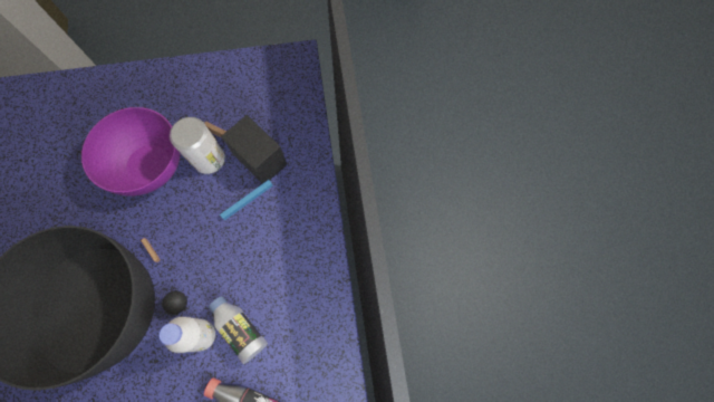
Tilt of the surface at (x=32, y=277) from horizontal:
79 degrees
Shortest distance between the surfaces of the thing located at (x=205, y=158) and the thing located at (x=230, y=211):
86 millimeters
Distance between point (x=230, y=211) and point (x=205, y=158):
112 millimeters
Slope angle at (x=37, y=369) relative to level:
80 degrees
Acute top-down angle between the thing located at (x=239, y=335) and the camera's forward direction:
42 degrees
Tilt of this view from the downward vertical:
18 degrees
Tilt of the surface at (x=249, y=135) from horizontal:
0 degrees
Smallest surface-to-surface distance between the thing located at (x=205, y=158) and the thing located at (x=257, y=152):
17 millimeters
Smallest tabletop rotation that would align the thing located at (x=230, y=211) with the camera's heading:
51 degrees
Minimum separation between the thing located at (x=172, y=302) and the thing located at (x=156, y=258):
71 millimeters
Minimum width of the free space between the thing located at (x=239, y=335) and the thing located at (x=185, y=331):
10 millimeters
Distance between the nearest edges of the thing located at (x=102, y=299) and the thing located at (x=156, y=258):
19 millimeters
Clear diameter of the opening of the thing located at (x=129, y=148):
169 millimeters
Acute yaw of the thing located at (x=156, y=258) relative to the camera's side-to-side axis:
52 degrees
